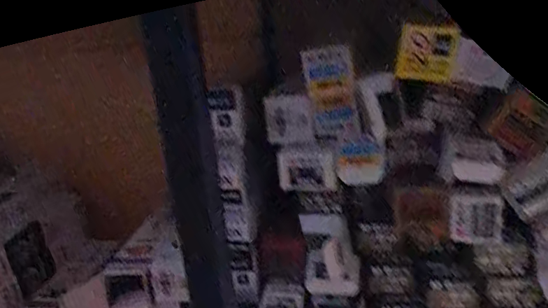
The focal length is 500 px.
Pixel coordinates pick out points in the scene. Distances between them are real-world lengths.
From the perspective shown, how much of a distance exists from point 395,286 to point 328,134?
6.36 inches

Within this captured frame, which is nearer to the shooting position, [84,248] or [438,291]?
[438,291]

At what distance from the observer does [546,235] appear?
1.393 feet

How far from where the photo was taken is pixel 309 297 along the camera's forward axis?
0.496m

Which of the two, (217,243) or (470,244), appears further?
(217,243)

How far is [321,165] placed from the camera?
455mm

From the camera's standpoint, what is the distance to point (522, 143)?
41.8 cm

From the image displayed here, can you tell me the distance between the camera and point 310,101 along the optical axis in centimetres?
46.8

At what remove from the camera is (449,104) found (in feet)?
1.479

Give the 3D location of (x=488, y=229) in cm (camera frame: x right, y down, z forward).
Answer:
(18.2, 6.4, 42.6)

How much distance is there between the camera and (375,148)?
1.478 ft

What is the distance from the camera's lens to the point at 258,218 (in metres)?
0.502

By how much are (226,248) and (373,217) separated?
5.78 inches

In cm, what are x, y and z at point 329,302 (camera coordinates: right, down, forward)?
(5.4, 14.4, 48.9)

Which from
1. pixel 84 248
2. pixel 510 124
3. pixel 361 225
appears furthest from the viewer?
pixel 84 248

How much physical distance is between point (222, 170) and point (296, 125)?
80 mm

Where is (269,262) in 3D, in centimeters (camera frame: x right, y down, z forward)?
(-0.5, 11.0, 51.1)

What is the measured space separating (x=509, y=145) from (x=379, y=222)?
0.134 meters

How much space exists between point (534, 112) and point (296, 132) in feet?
0.658

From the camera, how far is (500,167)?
406 millimetres

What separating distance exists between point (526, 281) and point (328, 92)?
239 mm

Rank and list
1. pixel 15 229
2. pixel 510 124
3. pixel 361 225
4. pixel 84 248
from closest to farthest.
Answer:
pixel 510 124, pixel 361 225, pixel 15 229, pixel 84 248

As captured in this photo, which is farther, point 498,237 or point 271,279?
point 271,279
